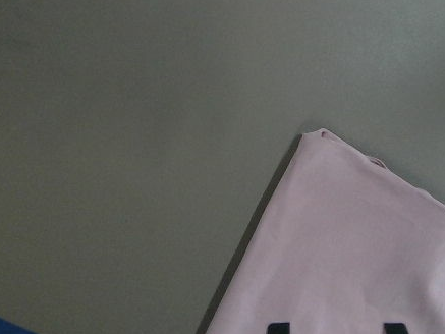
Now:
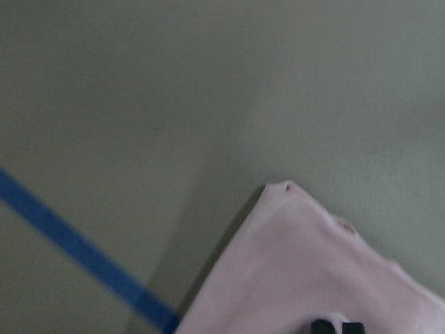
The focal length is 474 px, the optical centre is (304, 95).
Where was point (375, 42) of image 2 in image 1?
[339, 71]
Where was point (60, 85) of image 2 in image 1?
[9, 207]
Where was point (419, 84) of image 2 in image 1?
[391, 105]
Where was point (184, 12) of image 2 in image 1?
[130, 90]
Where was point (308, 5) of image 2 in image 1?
[262, 48]
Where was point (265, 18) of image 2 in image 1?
[219, 74]
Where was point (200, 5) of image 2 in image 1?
[145, 78]
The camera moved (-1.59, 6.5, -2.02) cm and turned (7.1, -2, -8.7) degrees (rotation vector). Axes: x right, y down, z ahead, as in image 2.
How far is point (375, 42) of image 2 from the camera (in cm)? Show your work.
Match in image 1: (339, 71)
Lens distortion: small
Corrected for the turn = (339, 71) rotated by (-7.1, 2, 8.7) degrees = (355, 136)
Shift in y = 136 - 42 = 94 px
Pixels from centre = 136 - 95 = 41 px
Depth = (focal length * move down - pixels from centre * move ahead) / shift = (474 * 6.5 - 41 * (-2.02)) / 94 = (3081 - (-82.82)) / 94 = 3163.82 / 94 = 33.7 cm
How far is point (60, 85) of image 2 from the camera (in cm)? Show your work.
Match in image 1: (9, 207)
Lens distortion: small
Corrected for the turn = (9, 207) rotated by (-7.1, 2, 8.7) degrees = (5, 222)
Shift in y = 222 - 85 = 137 px
Pixels from centre = 222 - 95 = 127 px
Depth = (focal length * move down - pixels from centre * move ahead) / shift = (474 * 6.5 - 127 * (-2.02)) / 137 = (3081 - (-256.54)) / 137 = 3337.54 / 137 = 24.4 cm
